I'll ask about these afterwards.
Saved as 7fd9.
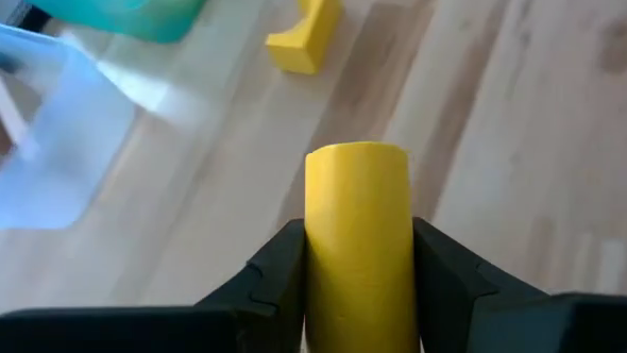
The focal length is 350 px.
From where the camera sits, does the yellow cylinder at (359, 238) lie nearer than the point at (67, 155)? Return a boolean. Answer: True
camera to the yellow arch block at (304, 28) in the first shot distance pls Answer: Approximately 8.6 inches
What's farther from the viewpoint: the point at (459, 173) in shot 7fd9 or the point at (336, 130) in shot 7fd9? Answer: The point at (336, 130) in shot 7fd9
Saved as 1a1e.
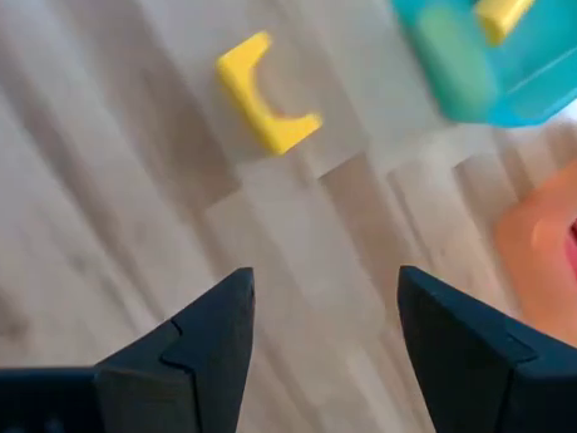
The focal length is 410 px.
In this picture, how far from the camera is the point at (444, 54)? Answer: Approximately 9.7 inches
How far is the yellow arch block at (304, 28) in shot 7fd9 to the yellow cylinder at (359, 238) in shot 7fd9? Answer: Approximately 6.9 inches
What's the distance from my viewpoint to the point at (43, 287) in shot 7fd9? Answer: Approximately 9.6 inches
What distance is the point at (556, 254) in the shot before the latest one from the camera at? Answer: Approximately 6.5 inches
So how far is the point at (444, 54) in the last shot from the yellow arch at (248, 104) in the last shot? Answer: Approximately 5.0 inches
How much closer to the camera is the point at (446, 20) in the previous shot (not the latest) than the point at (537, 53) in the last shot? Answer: 3.1 inches
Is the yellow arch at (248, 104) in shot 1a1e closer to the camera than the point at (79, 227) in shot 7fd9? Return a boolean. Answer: True
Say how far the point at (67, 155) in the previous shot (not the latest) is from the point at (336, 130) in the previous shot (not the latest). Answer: Approximately 7.0 inches
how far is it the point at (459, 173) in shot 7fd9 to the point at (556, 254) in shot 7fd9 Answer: Approximately 2.4 inches
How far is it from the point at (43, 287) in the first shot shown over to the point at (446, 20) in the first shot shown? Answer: Approximately 13.0 inches
